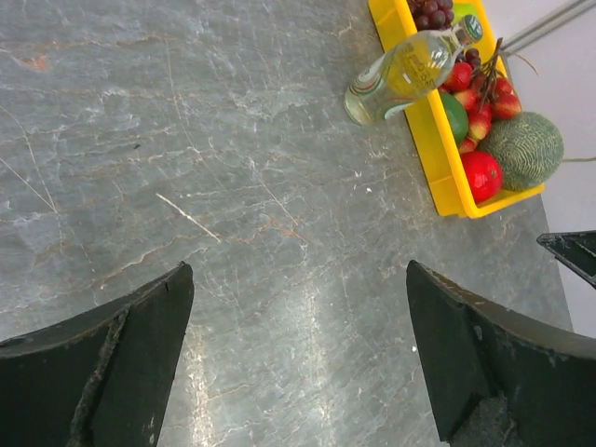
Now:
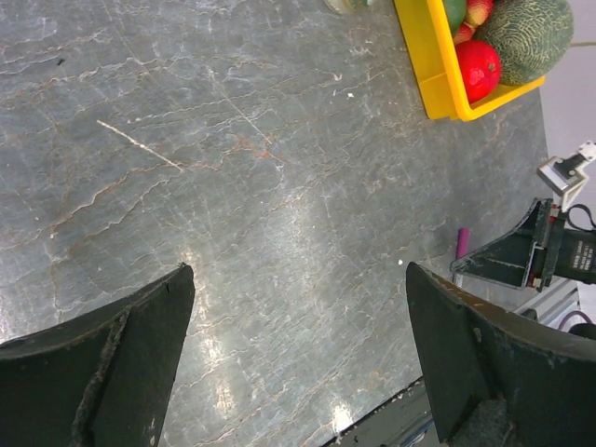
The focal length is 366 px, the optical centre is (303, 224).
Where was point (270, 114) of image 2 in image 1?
[299, 200]
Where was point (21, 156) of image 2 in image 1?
[92, 217]
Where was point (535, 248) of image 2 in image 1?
hidden
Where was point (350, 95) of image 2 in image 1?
[368, 190]
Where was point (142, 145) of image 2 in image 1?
[188, 216]
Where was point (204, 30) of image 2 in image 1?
[250, 130]
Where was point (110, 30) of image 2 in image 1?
[178, 126]
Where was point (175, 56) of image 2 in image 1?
[225, 148]
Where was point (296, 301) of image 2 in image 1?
[311, 376]
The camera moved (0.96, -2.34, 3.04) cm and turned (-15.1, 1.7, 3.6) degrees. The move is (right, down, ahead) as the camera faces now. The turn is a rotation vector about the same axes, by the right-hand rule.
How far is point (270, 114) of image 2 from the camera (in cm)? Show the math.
Same point in image 1: (299, 200)
Lens distortion: small
Without the rotation = (299, 200) rotated by (15.1, -1.7, -3.6) degrees = (283, 100)
Shift in y = 100 - 114 = -14 px
Pixels from centre = 100 - 224 = -124 px
Depth = (focal length · move down - pixels from centre · move ahead) / shift = (366 · (-2.34) - (-124) · 3.04) / (-14) = (-856.44 - (-376.96)) / (-14) = -479.48 / (-14) = 34.2 cm
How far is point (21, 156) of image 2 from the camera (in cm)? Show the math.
Same point in image 1: (92, 217)
Lens distortion: small
Without the rotation = (92, 217) rotated by (15.1, -1.7, -3.6) degrees = (66, 131)
Shift in x = 66 - 21 = 45 px
Pixels from centre = 66 - 303 = -237 px
Depth = (focal length · move right - pixels from centre · move ahead) / shift = (366 · 0.96 - (-237) · 3.04) / 45 = (351.36 - (-720.48)) / 45 = 1071.84 / 45 = 23.8 cm
